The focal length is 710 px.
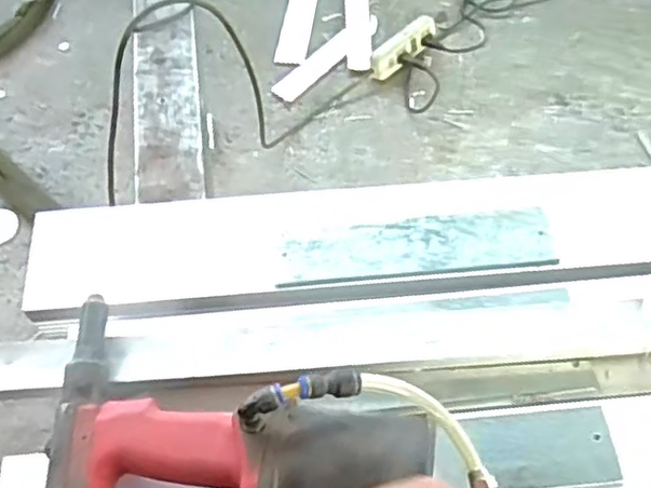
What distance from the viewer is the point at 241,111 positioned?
4.759ft

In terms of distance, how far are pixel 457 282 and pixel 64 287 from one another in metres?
0.332

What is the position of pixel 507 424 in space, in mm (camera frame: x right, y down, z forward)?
(137, 136, 526)

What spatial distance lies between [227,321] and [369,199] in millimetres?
180

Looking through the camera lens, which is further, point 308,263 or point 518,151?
point 518,151

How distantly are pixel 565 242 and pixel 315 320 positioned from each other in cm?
22.8

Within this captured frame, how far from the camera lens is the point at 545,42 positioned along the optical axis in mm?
1500

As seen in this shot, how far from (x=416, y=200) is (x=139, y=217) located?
0.251 meters

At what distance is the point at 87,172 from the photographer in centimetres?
136.4

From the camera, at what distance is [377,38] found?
1.530 m

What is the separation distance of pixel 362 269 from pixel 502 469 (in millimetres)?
202

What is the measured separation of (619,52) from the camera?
4.846 feet

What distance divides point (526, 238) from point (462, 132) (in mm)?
817

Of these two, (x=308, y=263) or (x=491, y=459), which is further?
(x=308, y=263)

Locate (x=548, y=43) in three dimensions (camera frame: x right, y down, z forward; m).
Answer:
(0.467, -0.417, 1.496)

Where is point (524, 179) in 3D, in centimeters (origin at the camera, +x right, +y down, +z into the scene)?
(18.8, -6.1, 67.4)

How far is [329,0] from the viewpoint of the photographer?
159.3 cm

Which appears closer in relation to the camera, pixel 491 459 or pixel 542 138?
pixel 491 459

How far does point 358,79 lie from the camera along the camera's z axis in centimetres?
145.6

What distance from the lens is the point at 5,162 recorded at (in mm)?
1364

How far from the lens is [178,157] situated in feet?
2.664

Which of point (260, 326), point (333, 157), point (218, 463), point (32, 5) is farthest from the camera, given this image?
point (32, 5)

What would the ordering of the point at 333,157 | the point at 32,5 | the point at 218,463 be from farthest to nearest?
1. the point at 32,5
2. the point at 333,157
3. the point at 218,463
